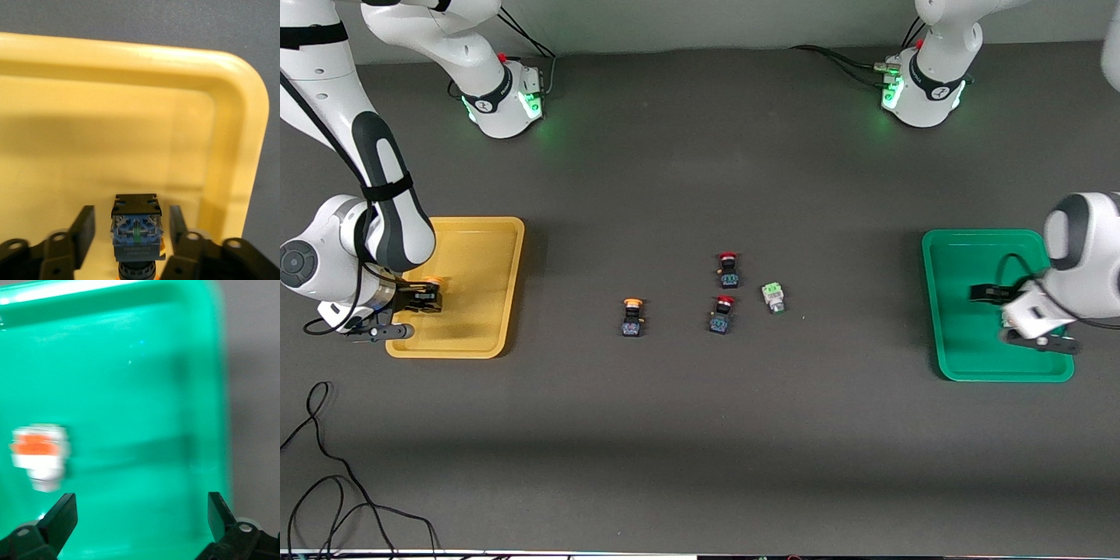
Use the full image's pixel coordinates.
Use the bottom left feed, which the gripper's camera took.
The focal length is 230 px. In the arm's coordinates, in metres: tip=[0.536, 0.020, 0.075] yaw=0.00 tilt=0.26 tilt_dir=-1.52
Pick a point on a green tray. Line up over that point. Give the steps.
Green tray: at (114, 367)
Spot straight below the gripper: (146, 454)
Error right in the image ≈ -0.026 m
Error up in the image ≈ 0.092 m
Image right, in the arm's axes = (cos(yaw), sin(yaw)) = (cos(0.00), sin(0.00)) = (1.000, 0.000)
Image up, in the arm's axes = (-sin(yaw), cos(yaw)) = (0.000, 1.000)
Move = error right · image right + error up · image up = -0.026 · (1.000, 0.000) + 0.092 · (0.000, 1.000) = (-0.026, 0.092) m
New position = tip + move = (0.536, 0.020) + (-0.026, 0.092) = (0.510, 0.112) m
Distance to move = √((-0.026)² + 0.092²) = 0.096 m
Lined up already (within 0.02 m)? 0.096 ≥ 0.02, so no
